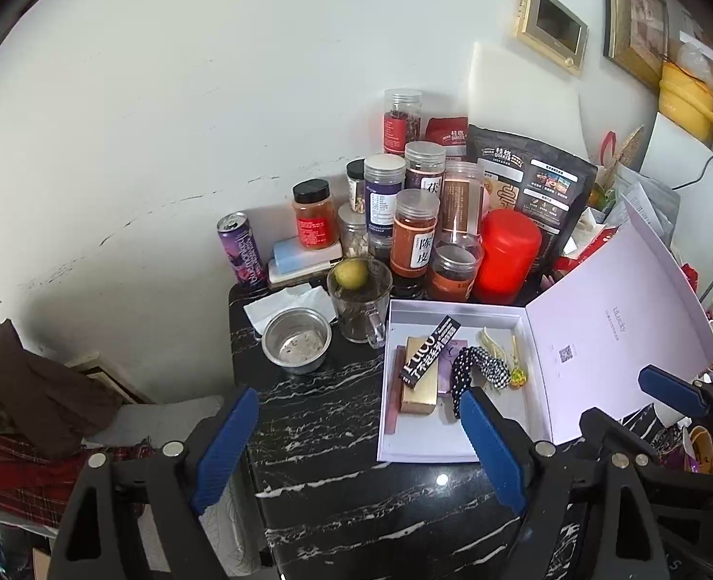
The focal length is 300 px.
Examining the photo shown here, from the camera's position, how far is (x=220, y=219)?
461 mm

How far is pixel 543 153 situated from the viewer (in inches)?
14.85

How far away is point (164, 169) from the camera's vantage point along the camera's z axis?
0.364 meters

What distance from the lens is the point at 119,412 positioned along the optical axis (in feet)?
1.885

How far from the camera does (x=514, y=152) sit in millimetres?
409

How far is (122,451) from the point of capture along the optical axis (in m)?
0.502

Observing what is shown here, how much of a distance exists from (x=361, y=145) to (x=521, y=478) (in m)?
0.493

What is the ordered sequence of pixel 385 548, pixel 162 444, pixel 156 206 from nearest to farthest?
pixel 385 548, pixel 156 206, pixel 162 444

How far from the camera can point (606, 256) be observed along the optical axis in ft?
0.953

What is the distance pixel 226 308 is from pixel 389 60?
57.6cm

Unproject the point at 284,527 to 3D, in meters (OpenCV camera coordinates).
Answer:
(-0.090, 0.290, 0.267)

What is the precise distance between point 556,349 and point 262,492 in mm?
434

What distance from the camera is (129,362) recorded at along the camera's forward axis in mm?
601

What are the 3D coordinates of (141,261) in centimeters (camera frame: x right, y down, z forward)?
(-40.6, -6.0, 44.9)

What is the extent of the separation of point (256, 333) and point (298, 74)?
41.5cm

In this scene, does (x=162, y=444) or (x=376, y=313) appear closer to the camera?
(x=376, y=313)

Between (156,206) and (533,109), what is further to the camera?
(533,109)

